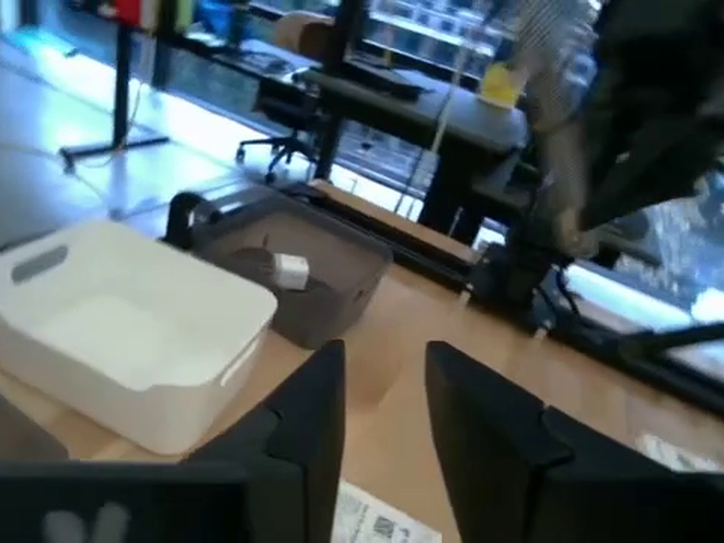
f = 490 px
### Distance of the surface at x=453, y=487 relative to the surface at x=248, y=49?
2561 millimeters

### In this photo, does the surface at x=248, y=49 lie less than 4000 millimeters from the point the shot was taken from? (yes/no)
Yes

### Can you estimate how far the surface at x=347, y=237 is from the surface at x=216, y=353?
224 millimeters

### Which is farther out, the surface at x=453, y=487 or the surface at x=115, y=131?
The surface at x=115, y=131

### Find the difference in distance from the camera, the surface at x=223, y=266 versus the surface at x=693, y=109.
259 millimeters

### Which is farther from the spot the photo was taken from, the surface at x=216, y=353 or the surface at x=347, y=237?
The surface at x=347, y=237

